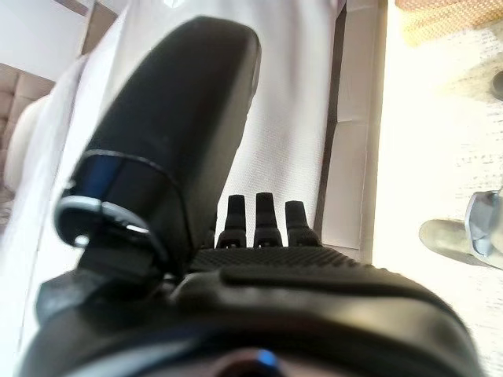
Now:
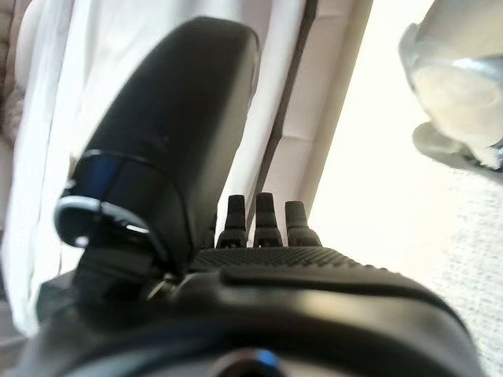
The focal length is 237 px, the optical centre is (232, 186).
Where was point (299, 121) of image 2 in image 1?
[340, 225]
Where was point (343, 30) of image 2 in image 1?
[365, 133]
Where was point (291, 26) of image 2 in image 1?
[317, 136]
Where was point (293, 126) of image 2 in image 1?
[334, 232]
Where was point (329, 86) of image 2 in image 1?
[364, 187]
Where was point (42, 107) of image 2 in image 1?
[34, 212]
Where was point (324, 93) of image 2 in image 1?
[361, 194]
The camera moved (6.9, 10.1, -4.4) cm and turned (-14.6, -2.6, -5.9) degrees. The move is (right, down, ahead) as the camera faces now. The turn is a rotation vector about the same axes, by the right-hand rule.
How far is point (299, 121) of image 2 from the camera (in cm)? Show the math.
Match in image 1: (340, 225)
Lens distortion: small
Without the rotation = (340, 225) rotated by (14.6, 2.6, 5.9) degrees = (350, 176)
Shift in y = 176 - 121 = 55 px
Pixels from centre = 176 - 186 = -10 px
Depth = (focal length * move down - pixels from centre * move ahead) / shift = (237 * 10.1 - (-10) * (-4.4)) / 55 = (2393.7 - 44) / 55 = 2349.7 / 55 = 42.7 cm
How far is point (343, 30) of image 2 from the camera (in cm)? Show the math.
Match in image 1: (365, 133)
Lens distortion: small
Without the rotation = (365, 133) rotated by (14.6, 2.6, 5.9) degrees = (401, 79)
Shift in x = 401 - 343 = 58 px
Pixels from centre = 401 - 232 = 169 px
Depth = (focal length * move right - pixels from centre * move ahead) / shift = (237 * 6.9 - 169 * (-4.4)) / 58 = (1635.3 - (-743.6)) / 58 = 2378.9 / 58 = 41.0 cm
